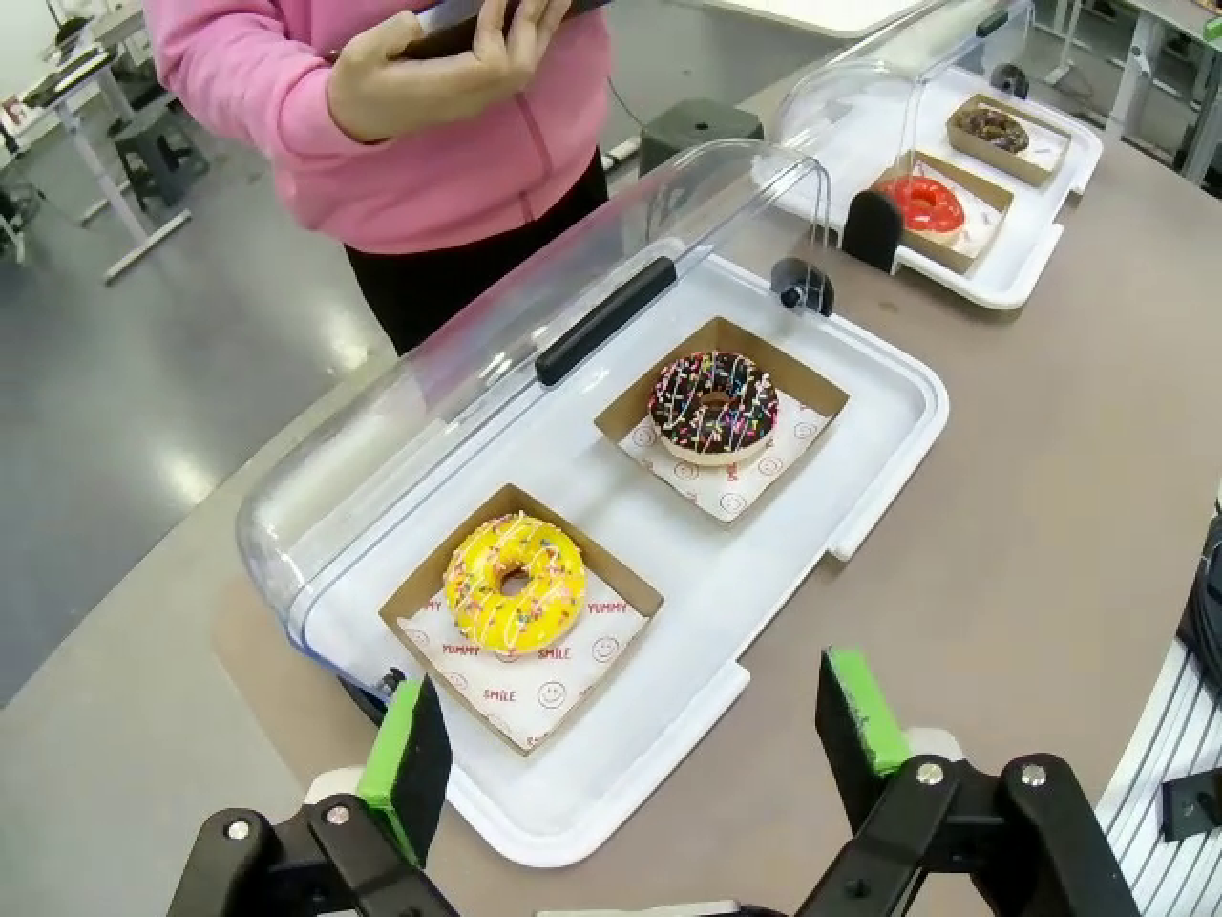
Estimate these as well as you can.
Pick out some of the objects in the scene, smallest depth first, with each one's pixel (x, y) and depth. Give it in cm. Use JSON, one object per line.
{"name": "white tray with clear lid", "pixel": [340, 524], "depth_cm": 30.9}
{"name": "yellow donut", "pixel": [550, 604], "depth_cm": 42.2}
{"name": "brown cardboard tray", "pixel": [413, 595], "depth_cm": 45.5}
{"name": "white tray with clear lid", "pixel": [892, 94], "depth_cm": 47.9}
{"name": "chocolate sprinkle donut", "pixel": [703, 402], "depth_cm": 48.8}
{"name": "red donut", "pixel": [927, 205], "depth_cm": 59.9}
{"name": "brown cardboard tray", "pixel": [1001, 199], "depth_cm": 61.4}
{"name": "brown cardboard tray", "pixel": [1012, 165], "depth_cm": 64.6}
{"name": "chocolate sprinkle donut", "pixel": [999, 128], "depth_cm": 67.0}
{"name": "dark gray stool", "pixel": [692, 123], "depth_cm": 163.0}
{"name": "dark gray stool", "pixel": [159, 159], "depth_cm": 247.4}

